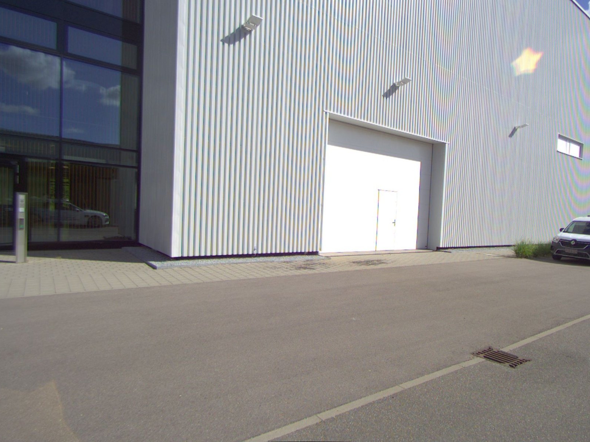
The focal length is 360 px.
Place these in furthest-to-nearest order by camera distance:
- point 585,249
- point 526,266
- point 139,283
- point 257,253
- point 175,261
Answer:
point 585,249, point 526,266, point 257,253, point 175,261, point 139,283

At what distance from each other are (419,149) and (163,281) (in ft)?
39.4

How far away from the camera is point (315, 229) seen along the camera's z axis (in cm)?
1140

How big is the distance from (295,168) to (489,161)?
11.4m

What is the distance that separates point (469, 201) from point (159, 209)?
43.8ft

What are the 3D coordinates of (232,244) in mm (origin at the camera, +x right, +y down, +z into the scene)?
(-1668, 608, 9842)

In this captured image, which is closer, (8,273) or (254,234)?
(8,273)

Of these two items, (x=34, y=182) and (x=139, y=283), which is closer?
(x=139, y=283)

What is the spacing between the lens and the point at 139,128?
11809 mm

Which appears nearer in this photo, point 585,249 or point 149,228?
point 149,228

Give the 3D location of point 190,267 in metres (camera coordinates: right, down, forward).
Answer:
(-2.35, 1.02, 8.31)

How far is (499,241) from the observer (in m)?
18.1

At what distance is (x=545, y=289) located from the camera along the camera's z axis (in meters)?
8.00

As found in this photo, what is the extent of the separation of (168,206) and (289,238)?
11.6 ft

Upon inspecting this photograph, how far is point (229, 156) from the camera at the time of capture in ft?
31.6

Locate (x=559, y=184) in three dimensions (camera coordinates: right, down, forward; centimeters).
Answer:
(1670, -221, 2220)

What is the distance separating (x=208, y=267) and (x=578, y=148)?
26.8 meters

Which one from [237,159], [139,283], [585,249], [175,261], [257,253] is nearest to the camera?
[139,283]

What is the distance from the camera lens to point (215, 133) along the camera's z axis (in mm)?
9435

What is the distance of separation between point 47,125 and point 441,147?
1390cm

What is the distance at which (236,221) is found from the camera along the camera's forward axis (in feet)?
32.4

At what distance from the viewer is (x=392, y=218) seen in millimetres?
14382

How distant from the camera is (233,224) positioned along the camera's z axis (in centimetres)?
983
